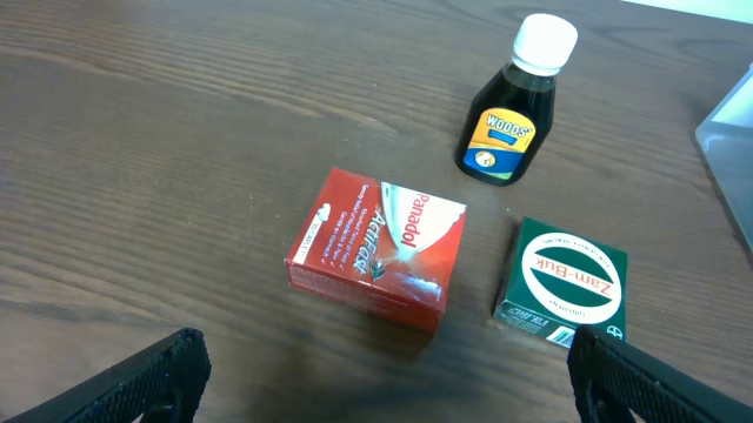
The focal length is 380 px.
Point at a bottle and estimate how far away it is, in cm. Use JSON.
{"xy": [511, 115], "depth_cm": 23.4}
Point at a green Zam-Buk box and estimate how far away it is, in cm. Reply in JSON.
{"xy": [562, 293], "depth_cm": 20.7}
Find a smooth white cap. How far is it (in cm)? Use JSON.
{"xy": [547, 34], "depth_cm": 20.3}
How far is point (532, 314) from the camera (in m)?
0.202
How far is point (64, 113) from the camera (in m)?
0.288
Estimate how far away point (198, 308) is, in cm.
20.9
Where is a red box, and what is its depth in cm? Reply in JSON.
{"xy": [372, 254], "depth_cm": 20.4}
